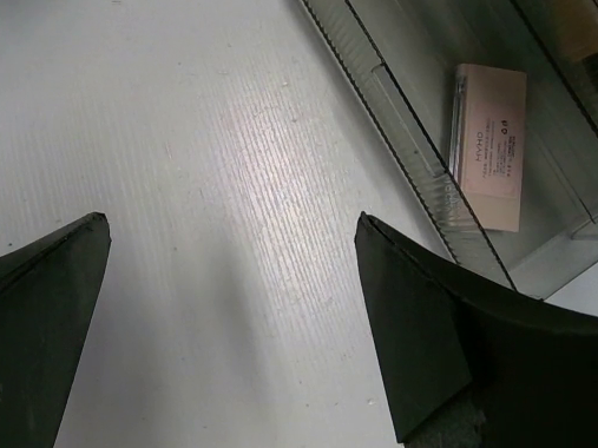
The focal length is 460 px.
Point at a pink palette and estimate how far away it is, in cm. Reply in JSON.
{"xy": [494, 144], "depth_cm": 29.3}
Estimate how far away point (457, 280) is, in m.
0.092
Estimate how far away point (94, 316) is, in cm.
27.3
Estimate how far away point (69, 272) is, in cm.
11.6
